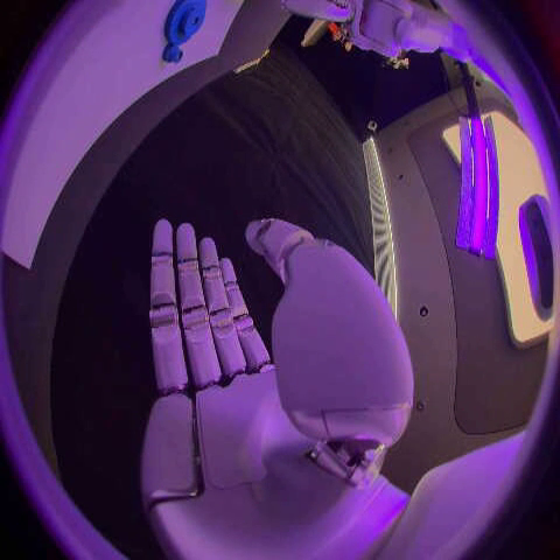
how far away is pixel 398,268 from the camera in this shot

1.35 metres.

Distance of pixel 376,228 from the lens?

1.50 metres.

How much distance separates the camera from pixel 328,186?

1.04 metres.

distance camera pixel 398,141

1.46 metres.

Where along the depth axis is pixel 387,130, counting from the camera?

1.60 metres.

